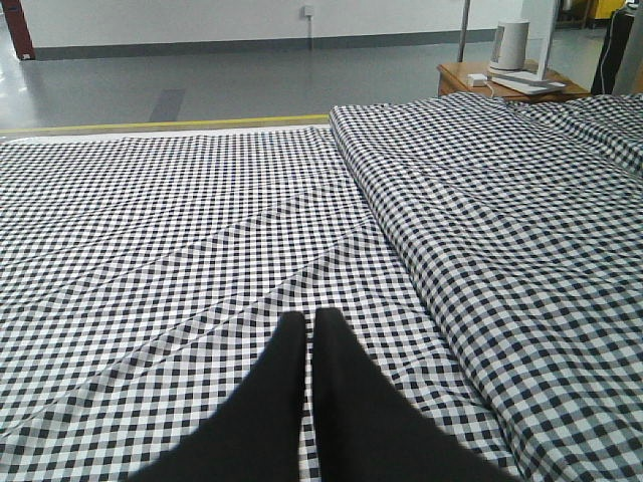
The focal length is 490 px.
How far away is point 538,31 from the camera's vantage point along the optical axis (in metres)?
1.820

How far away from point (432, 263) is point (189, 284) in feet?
1.312

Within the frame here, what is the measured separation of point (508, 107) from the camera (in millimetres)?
1294

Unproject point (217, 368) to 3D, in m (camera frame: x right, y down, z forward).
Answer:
(-0.128, 0.202, 0.674)

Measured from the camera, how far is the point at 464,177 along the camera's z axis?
0.989 meters

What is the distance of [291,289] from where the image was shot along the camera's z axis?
2.666 feet

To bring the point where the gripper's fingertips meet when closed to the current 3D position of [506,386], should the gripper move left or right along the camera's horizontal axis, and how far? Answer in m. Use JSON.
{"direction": "right", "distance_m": 0.219}

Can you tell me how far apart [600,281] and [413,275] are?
26.1 cm

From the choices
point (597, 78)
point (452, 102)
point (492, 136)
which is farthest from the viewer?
point (597, 78)

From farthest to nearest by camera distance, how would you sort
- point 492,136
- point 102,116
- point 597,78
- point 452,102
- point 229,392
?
point 102,116 → point 597,78 → point 452,102 → point 492,136 → point 229,392

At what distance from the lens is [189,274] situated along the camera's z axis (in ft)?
2.816

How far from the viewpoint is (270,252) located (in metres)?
0.911

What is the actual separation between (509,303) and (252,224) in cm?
52.2

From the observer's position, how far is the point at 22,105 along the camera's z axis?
3478mm

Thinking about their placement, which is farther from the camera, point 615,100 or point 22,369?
point 615,100

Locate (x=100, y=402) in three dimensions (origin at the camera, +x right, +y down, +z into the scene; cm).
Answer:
(-26.4, 22.8, 62.3)

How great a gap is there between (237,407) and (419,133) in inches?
46.58

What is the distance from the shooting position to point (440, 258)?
0.754m

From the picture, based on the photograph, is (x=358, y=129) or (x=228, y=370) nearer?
(x=228, y=370)

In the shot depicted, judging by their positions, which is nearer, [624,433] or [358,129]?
[624,433]

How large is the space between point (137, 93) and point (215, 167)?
8.710 ft

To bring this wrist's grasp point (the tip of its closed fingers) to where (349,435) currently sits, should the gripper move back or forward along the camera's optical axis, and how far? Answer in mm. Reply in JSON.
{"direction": "back", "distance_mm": 53}

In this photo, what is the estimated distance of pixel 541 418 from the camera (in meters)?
0.514

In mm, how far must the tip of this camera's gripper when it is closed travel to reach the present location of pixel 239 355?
604

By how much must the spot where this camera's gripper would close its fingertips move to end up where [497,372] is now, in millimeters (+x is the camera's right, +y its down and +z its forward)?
(216, 148, 460)

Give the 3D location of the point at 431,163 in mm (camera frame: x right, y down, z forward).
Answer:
(256, -121, 1061)

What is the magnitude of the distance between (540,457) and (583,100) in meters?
1.283
